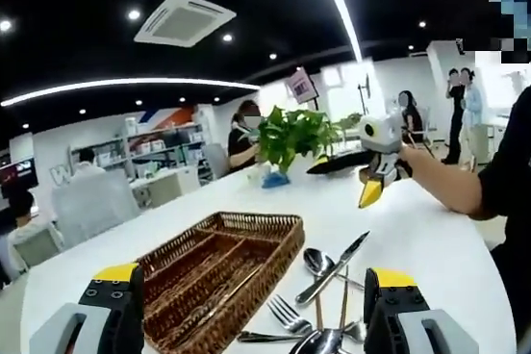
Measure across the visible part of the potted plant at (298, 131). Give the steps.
Actual span ≈ 25.2 cm
Edges: (270, 162), (317, 112)
Span in the image = √((317 − 270)² + (162 − 112)²) = 69 px
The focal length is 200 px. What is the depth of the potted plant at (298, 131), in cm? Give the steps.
Depth = focal length × actual span ÷ span in the image = 200 × 25.2 ÷ 69 = 73.0 cm
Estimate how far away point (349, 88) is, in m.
4.089
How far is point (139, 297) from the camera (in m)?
0.075
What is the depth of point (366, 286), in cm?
8.7
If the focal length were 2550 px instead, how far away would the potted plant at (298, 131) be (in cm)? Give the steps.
Depth = focal length × actual span ÷ span in the image = 2550 × 25.2 ÷ 69 = 931.3 cm
